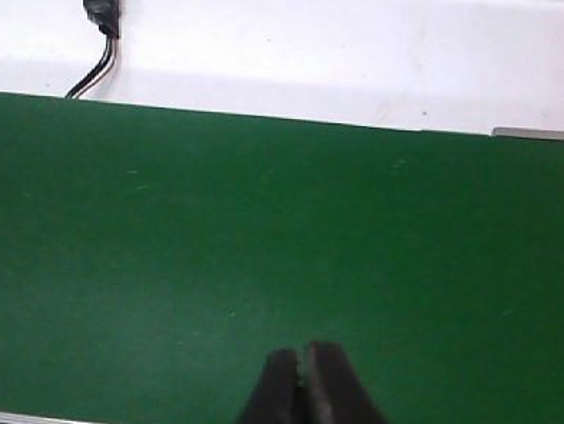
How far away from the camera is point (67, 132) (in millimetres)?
337

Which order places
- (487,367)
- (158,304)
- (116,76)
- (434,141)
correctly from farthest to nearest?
(116,76) → (434,141) → (158,304) → (487,367)

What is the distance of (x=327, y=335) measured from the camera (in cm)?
28.4

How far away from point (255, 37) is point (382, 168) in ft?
0.553

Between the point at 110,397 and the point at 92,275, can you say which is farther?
the point at 92,275

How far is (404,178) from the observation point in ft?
1.028

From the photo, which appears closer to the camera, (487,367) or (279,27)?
(487,367)

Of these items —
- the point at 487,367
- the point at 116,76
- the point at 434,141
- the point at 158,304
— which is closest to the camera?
the point at 487,367

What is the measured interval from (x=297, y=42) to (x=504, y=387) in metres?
0.255

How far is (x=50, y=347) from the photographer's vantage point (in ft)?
0.954

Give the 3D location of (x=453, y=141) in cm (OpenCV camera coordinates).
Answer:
(7.8, -3.2, 32.0)

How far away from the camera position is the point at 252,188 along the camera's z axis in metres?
0.317

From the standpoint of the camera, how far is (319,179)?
1.037 feet

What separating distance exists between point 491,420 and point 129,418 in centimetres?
13.8

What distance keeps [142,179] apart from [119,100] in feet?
0.405

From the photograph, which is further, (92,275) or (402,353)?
(92,275)

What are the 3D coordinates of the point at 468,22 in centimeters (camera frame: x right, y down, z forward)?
(11.7, -11.9, 43.9)

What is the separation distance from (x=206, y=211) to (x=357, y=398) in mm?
226

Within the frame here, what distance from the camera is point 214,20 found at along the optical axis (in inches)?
17.87

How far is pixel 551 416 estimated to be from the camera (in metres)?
0.264

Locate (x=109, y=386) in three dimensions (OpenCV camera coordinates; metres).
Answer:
(-0.068, 0.069, 0.281)

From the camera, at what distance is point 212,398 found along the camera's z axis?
0.906ft

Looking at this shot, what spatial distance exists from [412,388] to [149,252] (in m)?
0.124
